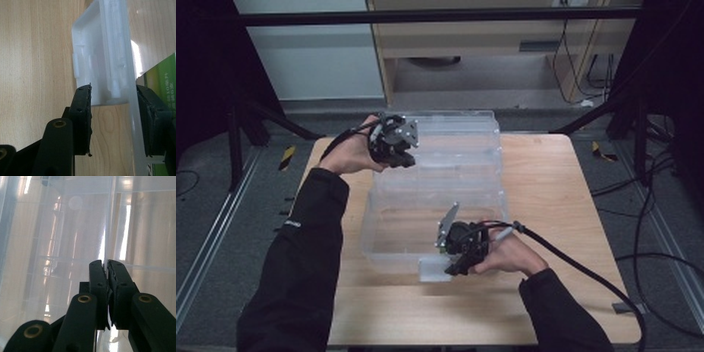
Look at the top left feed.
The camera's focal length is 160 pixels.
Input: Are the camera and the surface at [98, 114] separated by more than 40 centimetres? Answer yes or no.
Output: No
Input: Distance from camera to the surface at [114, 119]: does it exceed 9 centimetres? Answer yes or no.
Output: Yes
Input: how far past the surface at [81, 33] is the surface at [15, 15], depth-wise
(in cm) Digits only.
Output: 7.5
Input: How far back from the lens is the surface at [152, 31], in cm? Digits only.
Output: 17.4
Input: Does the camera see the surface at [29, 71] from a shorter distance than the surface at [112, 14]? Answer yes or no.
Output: No
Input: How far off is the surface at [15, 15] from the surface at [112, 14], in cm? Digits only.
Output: 16.1
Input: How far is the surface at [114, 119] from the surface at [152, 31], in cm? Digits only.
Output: 10.7
